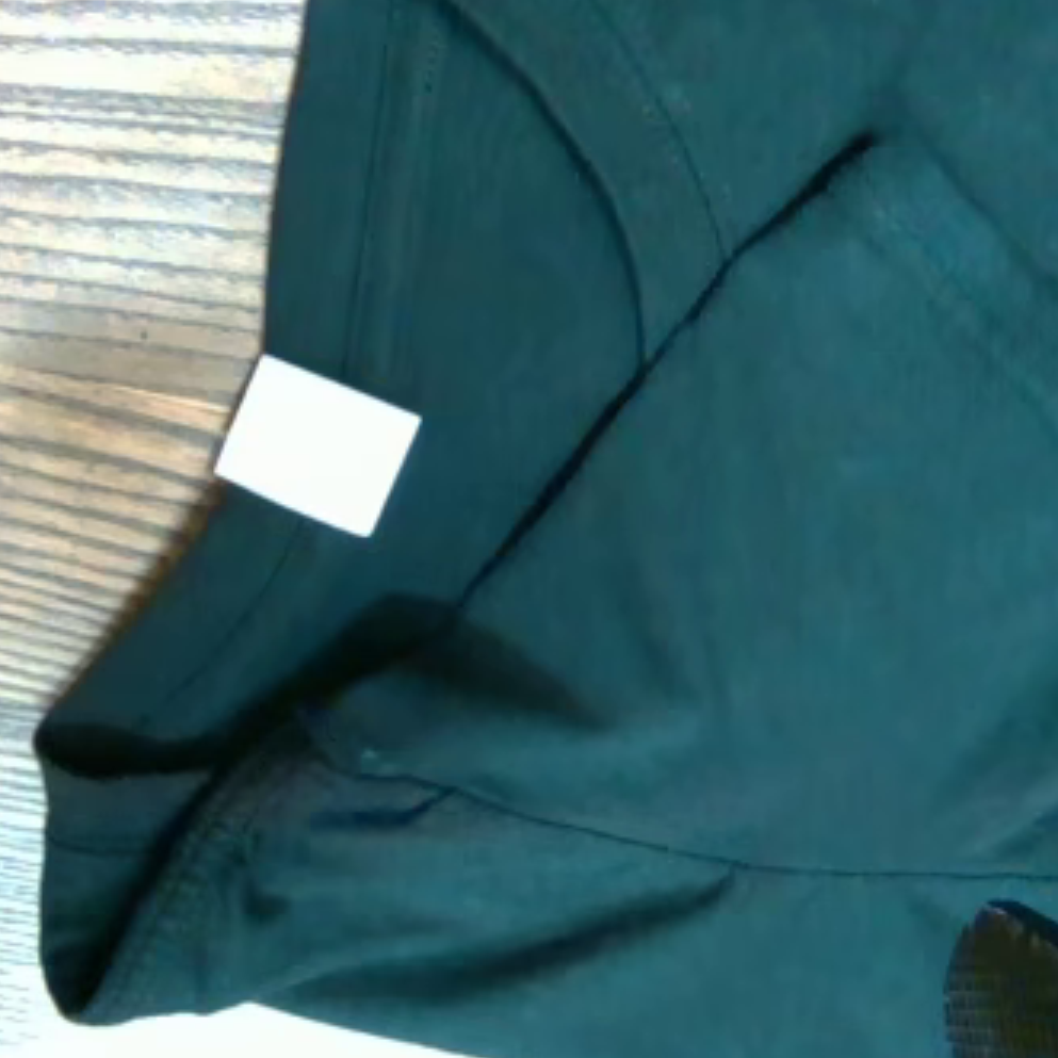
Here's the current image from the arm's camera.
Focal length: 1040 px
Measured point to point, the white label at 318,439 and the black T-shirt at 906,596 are five inches apart.
